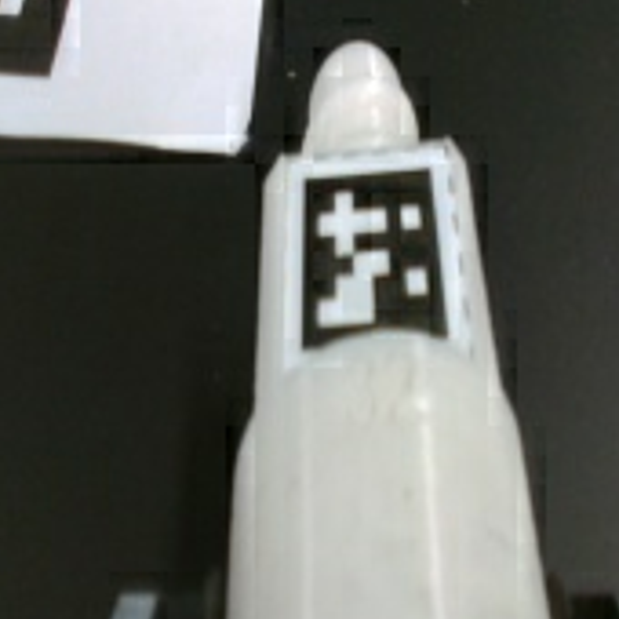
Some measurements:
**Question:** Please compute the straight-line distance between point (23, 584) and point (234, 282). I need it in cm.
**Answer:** about 5.0 cm

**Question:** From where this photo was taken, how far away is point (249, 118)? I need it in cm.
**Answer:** about 13.6 cm

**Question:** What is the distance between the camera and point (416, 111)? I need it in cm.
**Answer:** about 13.5 cm

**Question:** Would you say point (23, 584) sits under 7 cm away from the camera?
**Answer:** no

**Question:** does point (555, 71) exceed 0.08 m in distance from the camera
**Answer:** yes

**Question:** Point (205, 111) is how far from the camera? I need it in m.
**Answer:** about 0.138 m

